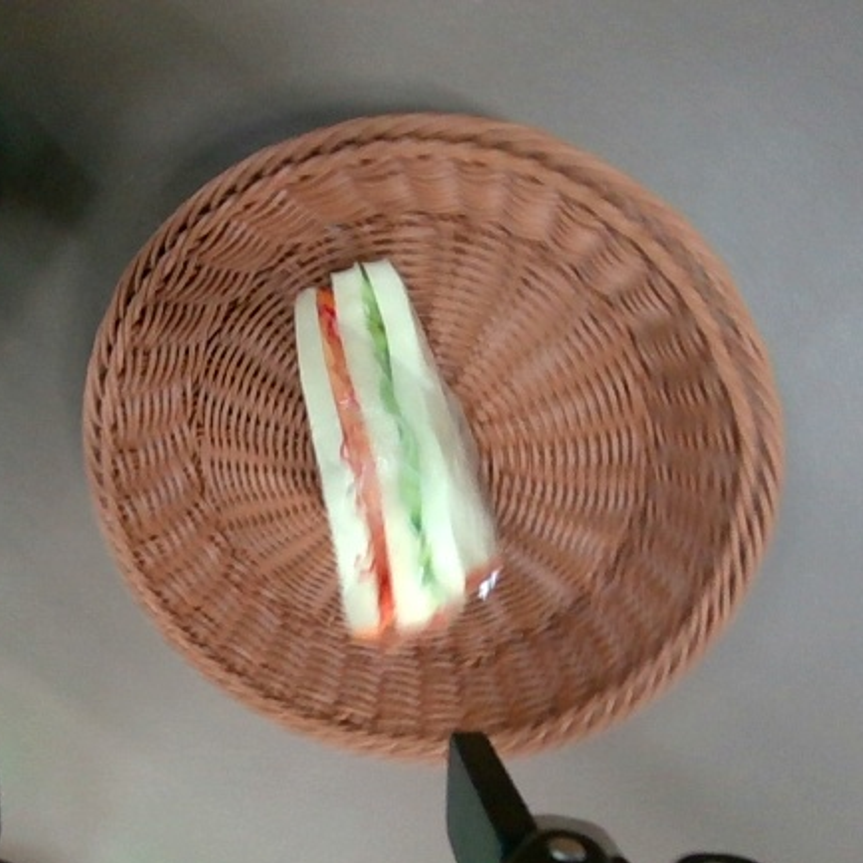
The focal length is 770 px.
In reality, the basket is twelve inches wide.
